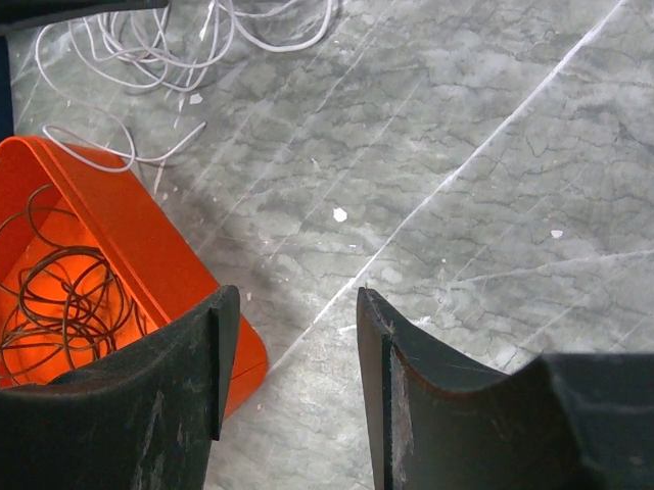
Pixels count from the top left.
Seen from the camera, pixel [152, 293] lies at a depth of 203 millimeters.
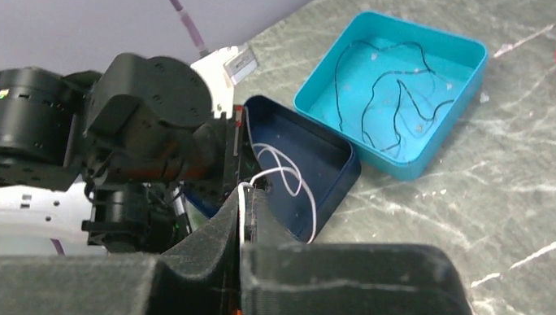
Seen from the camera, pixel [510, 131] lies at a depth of 430 millimeters.
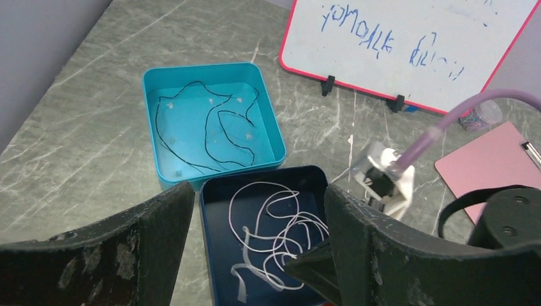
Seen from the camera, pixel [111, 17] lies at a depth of 491 millimeters.
